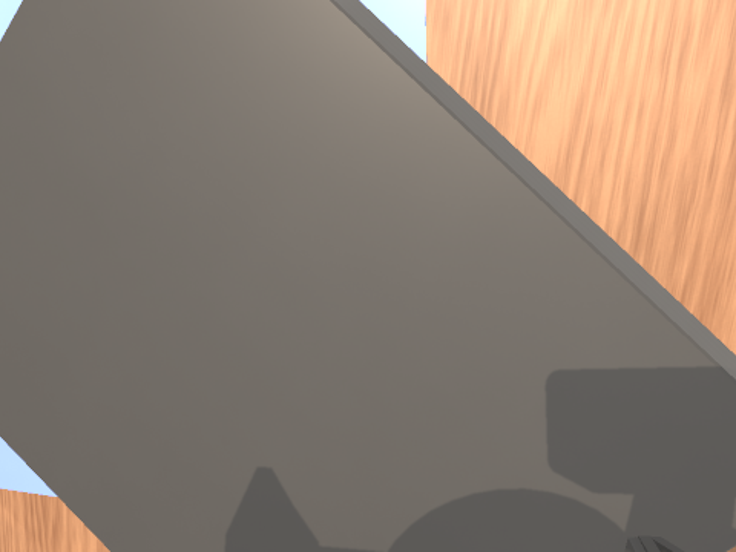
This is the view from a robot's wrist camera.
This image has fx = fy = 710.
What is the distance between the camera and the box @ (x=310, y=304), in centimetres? 20.7 centimetres
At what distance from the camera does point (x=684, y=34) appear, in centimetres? 20.2 centimetres
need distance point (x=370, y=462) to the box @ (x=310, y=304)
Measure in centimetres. 5.1 centimetres
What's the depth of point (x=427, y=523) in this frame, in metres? 0.213 metres
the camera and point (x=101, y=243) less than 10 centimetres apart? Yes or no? no
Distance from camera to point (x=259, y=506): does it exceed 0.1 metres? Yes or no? yes
